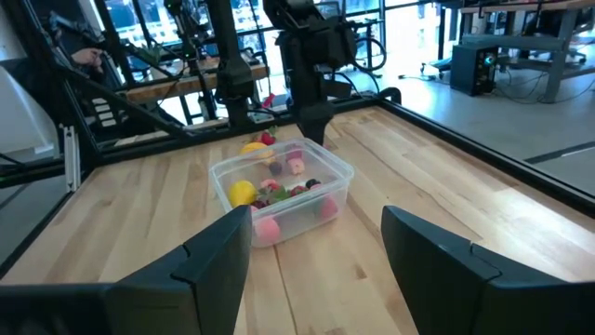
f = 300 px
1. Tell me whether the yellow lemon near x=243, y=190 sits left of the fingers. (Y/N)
Y
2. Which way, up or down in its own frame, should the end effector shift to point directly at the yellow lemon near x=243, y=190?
down
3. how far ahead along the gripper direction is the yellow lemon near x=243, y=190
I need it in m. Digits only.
0.299
